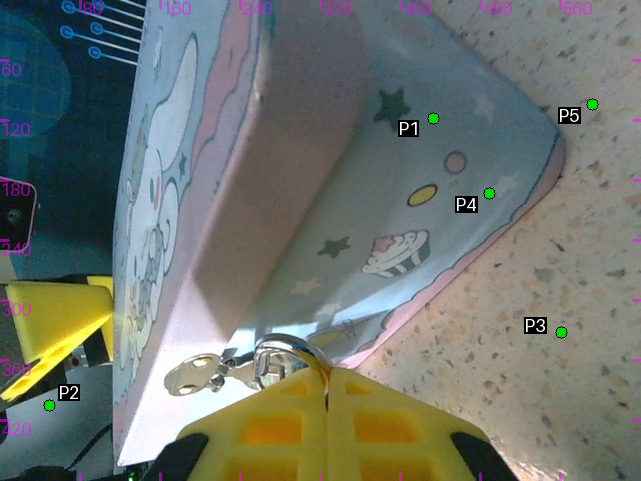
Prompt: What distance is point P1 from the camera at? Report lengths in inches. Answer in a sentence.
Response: The picture puts point P1 at a depth of 2.5 in.

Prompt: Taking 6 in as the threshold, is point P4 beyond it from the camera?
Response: nope

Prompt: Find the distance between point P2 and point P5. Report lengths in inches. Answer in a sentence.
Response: The distance from point P2 to point P5 is 34.1 in.

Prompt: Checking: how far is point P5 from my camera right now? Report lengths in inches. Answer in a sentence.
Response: The camera depth at point P5 is 3.3 in.

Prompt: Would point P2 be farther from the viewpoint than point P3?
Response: yep

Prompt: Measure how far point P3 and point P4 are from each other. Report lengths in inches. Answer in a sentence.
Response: Taking depth into account, point P3 and point P4 are 1.4 in apart.

